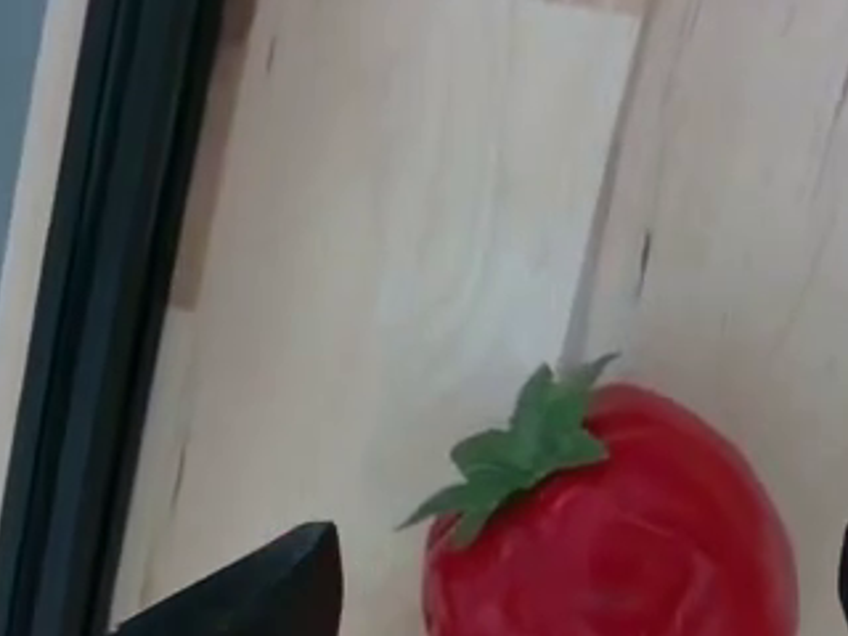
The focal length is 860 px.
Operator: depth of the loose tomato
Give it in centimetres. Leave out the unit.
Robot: 13.0
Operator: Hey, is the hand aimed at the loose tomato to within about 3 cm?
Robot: yes
